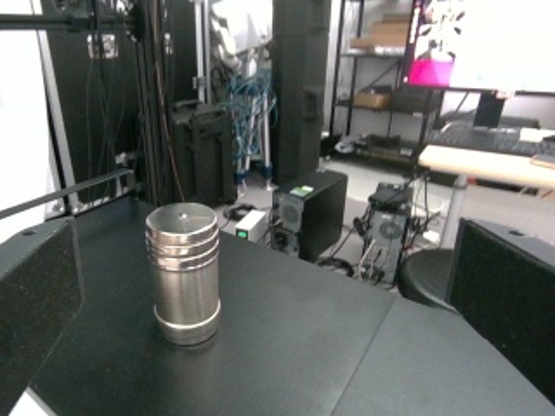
Q1. How far should the jaws open to grab the cylinder seen at column 186, row 271? [m] A rough figure will do.
A1. I'd put it at 0.04 m.

Q2. real length of the cylinder seen at column 186, row 271? [m] A rough figure will do.
A2. close to 0.09 m

